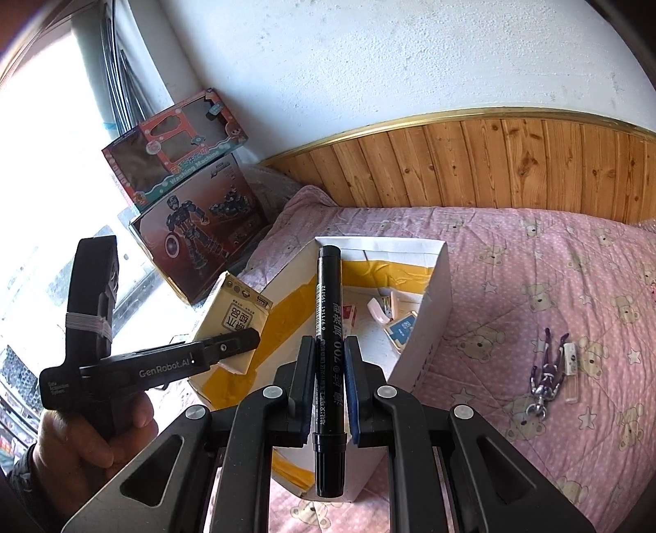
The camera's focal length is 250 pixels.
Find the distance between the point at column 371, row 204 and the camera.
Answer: About 71.4 cm
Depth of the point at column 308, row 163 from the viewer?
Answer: About 73.6 cm
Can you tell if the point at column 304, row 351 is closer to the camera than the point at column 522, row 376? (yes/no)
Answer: Yes
